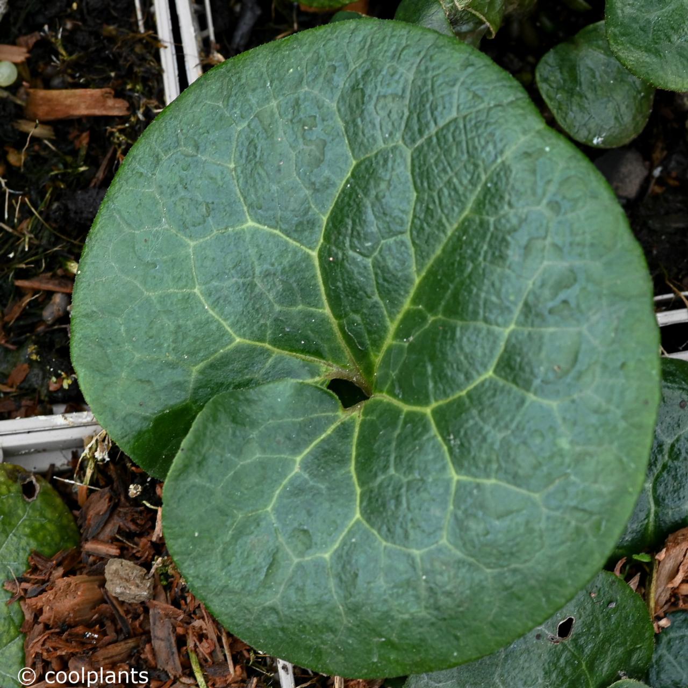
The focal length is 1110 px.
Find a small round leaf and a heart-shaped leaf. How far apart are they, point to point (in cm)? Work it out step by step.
Small round leaf: pixel (593, 91), depth ~ 16.0 cm
Heart-shaped leaf: pixel (395, 308), depth ~ 13.1 cm
Gap in the image plane ~ 4.4 cm
Depth gap = 16.0 - 13.1 = 2.9 cm
Straight-line distance = sqrt(gap in the image plane**2 + depth gap**2) = sqrt(4.4**2 + 2.9**2) = 5.3 cm
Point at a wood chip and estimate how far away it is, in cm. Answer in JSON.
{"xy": [73, 105], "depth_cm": 17.2}
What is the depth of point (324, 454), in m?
0.132
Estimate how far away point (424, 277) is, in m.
0.128
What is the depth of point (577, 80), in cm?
16.1
